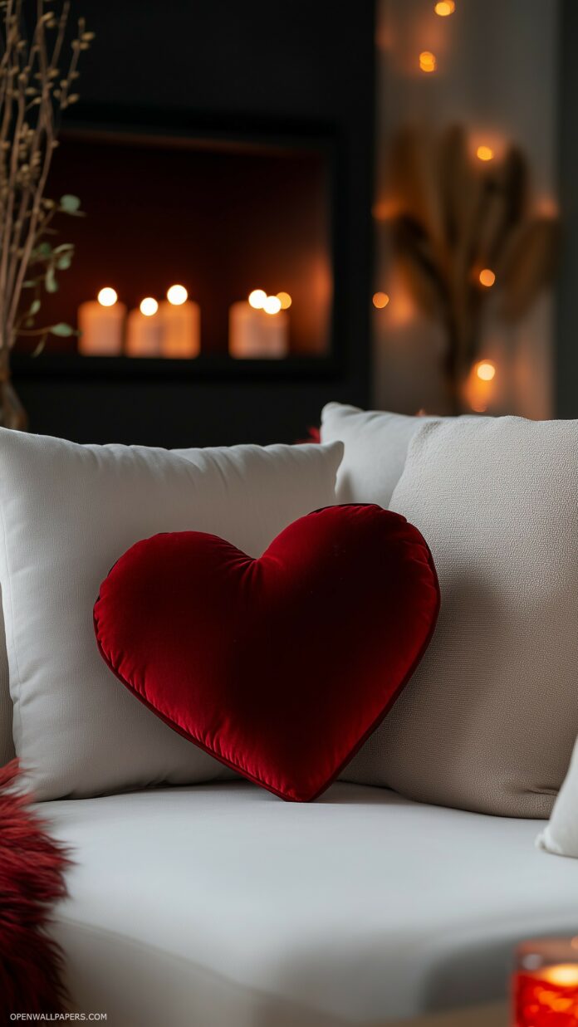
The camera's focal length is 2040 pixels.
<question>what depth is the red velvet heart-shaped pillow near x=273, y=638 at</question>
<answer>In this image, the depth of the red velvet heart-shaped pillow near x=273, y=638 is roughly 2.48 m.</answer>
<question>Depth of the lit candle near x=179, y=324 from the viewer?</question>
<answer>The lit candle near x=179, y=324 appears at a camera distance of 4.33 m.</answer>
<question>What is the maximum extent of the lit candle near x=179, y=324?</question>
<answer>In real life, the lit candle near x=179, y=324 is about 0.15 m long.</answer>
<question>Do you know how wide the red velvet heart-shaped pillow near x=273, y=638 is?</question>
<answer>The red velvet heart-shaped pillow near x=273, y=638 has a width of 0.41 m.</answer>
